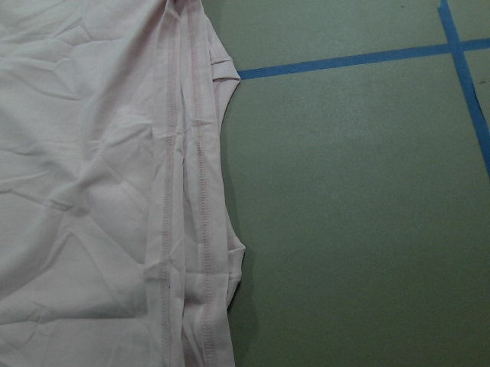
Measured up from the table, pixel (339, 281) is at 0 mm.
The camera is 262 mm above the table.
